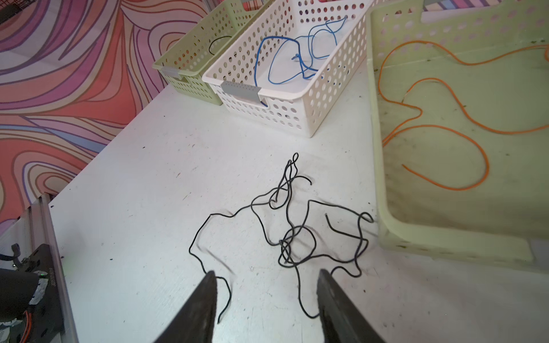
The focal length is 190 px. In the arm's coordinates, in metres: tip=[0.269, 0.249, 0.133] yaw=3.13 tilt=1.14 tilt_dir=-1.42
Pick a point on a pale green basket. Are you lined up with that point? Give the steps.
Pale green basket: at (487, 224)
Where the gripper would land if it went straight down: (304, 301)
Error right in the image: about 0.166 m
Error up in the image: about 0.047 m
Image right, in the arm's axes = (cos(yaw), sin(yaw)) = (cos(3.13), sin(3.13)) = (-1.000, 0.012)
Image up, in the arm's axes = (-sin(yaw), cos(yaw)) = (-0.012, -1.000)
Move = error right * image right + error up * image up = 0.166 * (-1.000, 0.012) + 0.047 * (-0.012, -1.000) = (-0.167, -0.045) m
Target = tip + move = (0.269, 0.249) + (-0.167, -0.045) = (0.102, 0.204) m
Length of the move = sqrt((-0.167)^2 + (-0.045)^2) = 0.173 m
Lined up (within 0.02 m)? 0.173 >= 0.02, so no
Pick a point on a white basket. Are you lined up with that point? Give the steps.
White basket: at (300, 101)
Where the gripper would land if it went straight down: (304, 301)
Error right in the image: about 0.034 m (as if seen from straight overhead; perspective puts the point's pixel left of the landing spot)
Error up in the image: about 0.181 m
Image right, in the arm's axes = (cos(yaw), sin(yaw)) = (cos(3.13), sin(3.13)) = (-1.000, 0.012)
Image up, in the arm's axes = (-sin(yaw), cos(yaw)) = (-0.012, -1.000)
Move = error right * image right + error up * image up = 0.034 * (-1.000, 0.012) + 0.181 * (-0.012, -1.000) = (-0.036, -0.181) m
Target = tip + move = (0.269, 0.249) + (-0.036, -0.181) = (0.233, 0.068) m
Length of the move = sqrt((-0.036)^2 + (-0.181)^2) = 0.185 m
Lined up (within 0.02 m)? 0.185 >= 0.02, so no
